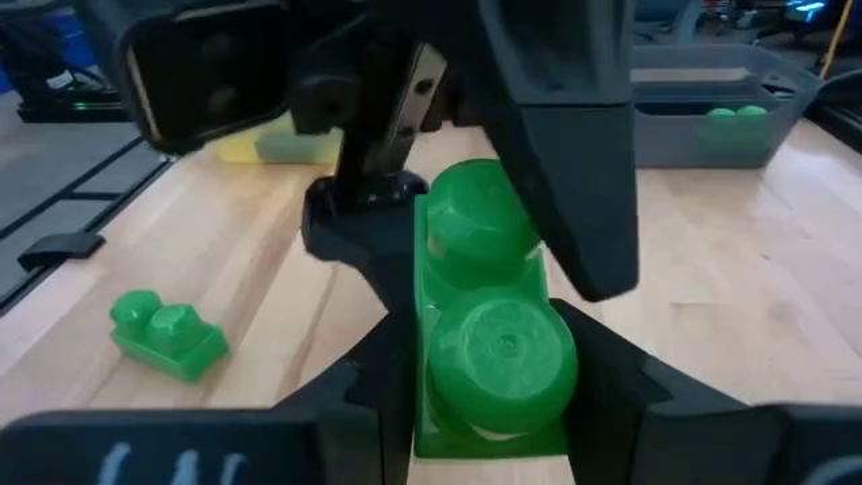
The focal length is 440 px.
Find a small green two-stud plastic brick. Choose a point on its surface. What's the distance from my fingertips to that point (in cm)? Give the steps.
Where the fingertips would meet: pixel (473, 320), depth ≈ 10.9 cm
Small green two-stud plastic brick: pixel (159, 334), depth ≈ 24.0 cm
Forward = object depth - fingertip depth = 24.0 - 10.9 = 13.1 cm
Right of the fingertips ≈ -16.2 cm
Down from the fingertips ≈ 3.0 cm
Distance = sqrt(forward^2 + right^2 + down^2) = sqrt(13.1^2 + (-16.2)^2 + 3.0^2) = 21.0 cm
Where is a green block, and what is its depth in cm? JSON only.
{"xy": [499, 356], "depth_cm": 7.3}
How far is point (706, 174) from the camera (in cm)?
41.0
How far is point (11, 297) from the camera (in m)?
0.32
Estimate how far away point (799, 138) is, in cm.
45.7
